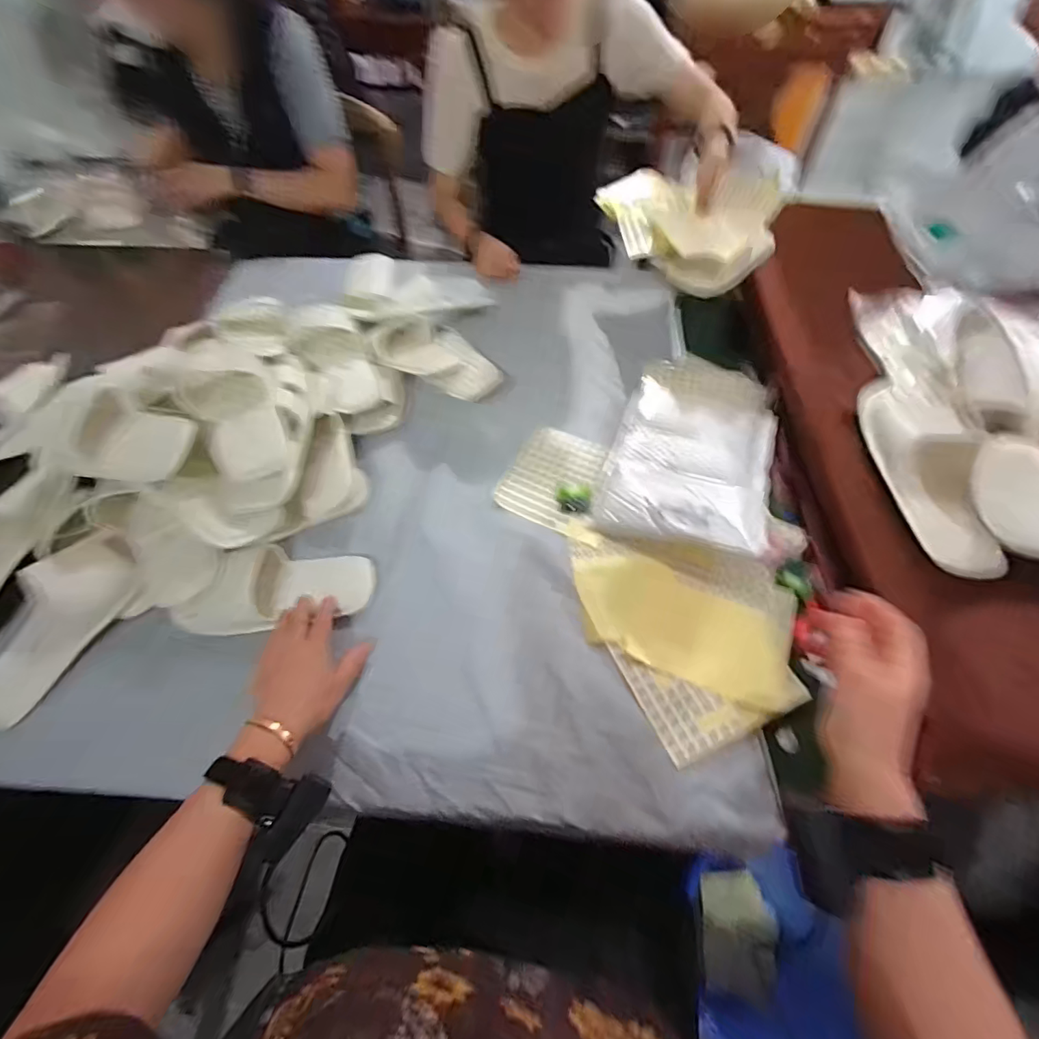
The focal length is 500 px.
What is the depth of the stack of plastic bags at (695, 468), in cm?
72.3
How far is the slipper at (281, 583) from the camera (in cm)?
59.0
